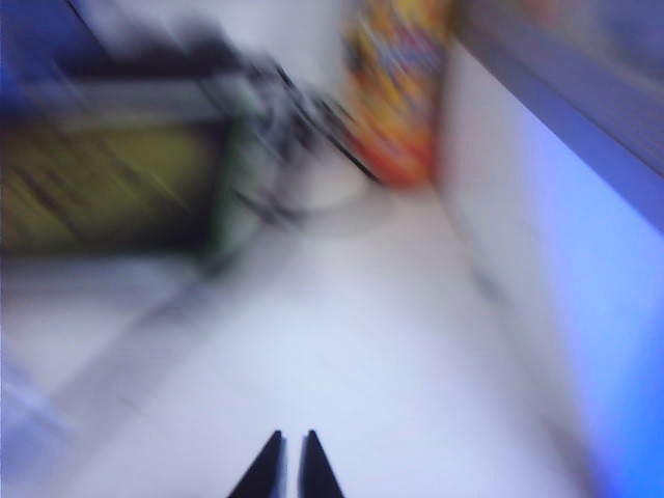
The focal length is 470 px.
How much distance separates the camera from the point at (138, 97)? Say it as you would aloud.
Nineteen inches
What depth does the camera see the point at (436, 363) at? Say it as you would aloud.
Twelve inches
Need depth of the point at (326, 155) from the camera. Say it as you would aloud.
Twenty-one inches
